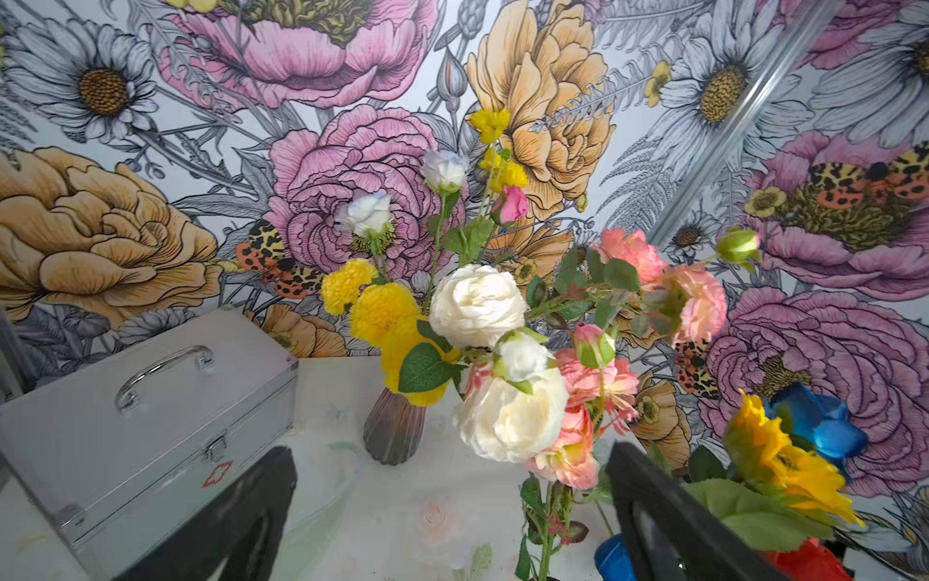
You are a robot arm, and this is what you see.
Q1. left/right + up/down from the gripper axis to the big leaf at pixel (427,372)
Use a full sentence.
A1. To line the gripper up with the big leaf at pixel (427,372) in its own frame, it should move 0.8 inches to the left and 3.3 inches down.

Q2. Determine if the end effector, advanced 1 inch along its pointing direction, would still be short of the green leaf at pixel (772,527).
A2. Yes.

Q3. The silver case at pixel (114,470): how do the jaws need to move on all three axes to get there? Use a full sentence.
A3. I can touch the silver case with my fingertips by moving 13.1 inches to the left, 8.3 inches down and 5.6 inches forward.

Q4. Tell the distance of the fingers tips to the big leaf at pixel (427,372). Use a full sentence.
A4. Measured from the fingertips, the big leaf at pixel (427,372) is 6.3 inches away.

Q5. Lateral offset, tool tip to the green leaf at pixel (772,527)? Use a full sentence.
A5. The off-center distance of the green leaf at pixel (772,527) from the gripper centerline is 7.9 inches to the right.

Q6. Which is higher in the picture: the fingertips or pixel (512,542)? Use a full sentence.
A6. In the picture, the fingertips appear higher than pixel (512,542).

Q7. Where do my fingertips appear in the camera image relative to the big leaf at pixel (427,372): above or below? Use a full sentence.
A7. The fingertips appear below the big leaf at pixel (427,372) in the camera image.

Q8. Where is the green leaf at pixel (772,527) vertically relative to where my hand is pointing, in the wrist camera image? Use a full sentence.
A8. Viewed through the wrist-mounted camera, the green leaf at pixel (772,527) is displaced vertically from the gripper's boresight by 5.3 inches down.

